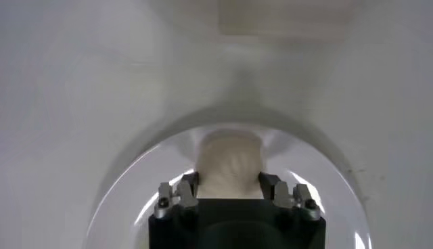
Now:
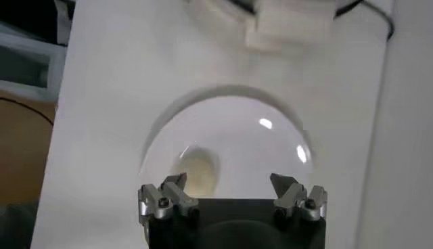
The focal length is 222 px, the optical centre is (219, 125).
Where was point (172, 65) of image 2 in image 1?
[121, 91]
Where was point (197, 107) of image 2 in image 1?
[159, 154]
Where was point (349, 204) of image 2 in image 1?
out of view
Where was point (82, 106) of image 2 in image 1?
out of view
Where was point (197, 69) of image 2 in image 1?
[158, 94]
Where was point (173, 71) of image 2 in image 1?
[123, 100]
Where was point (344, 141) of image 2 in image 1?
[392, 184]
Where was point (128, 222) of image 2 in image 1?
out of view
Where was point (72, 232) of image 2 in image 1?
out of view
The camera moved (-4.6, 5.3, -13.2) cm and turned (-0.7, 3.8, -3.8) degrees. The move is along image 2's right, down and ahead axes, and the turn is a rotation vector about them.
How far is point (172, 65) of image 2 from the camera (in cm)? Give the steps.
Match in image 1: (121, 91)
Lens distortion: small
With the camera's turn undone = (121, 91) rotated by (0.7, -3.8, 3.8) degrees = (105, 80)
Disparity in x = 105 - 172 = -67 px
Pixels from centre = 105 - 219 = -114 px
Depth = (focal length * move right - pixels from centre * move ahead) / disparity = (222 * (-4.6) - (-114) * (-13.2)) / (-67) = (-1021.2 - 1504.8) / (-67) = -2526 / (-67) = 37.7 cm
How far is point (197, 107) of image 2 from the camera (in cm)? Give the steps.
Match in image 1: (159, 154)
Lens distortion: small
With the camera's turn undone = (159, 154) rotated by (0.7, -3.8, 3.8) degrees = (141, 147)
Disparity in x = 141 - 197 = -56 px
Pixels from centre = 141 - 219 = -78 px
Depth = (focal length * move right - pixels from centre * move ahead) / disparity = (222 * (-4.6) - (-78) * (-13.2)) / (-56) = (-1021.2 - 1029.6) / (-56) = -2050.8 / (-56) = 36.6 cm
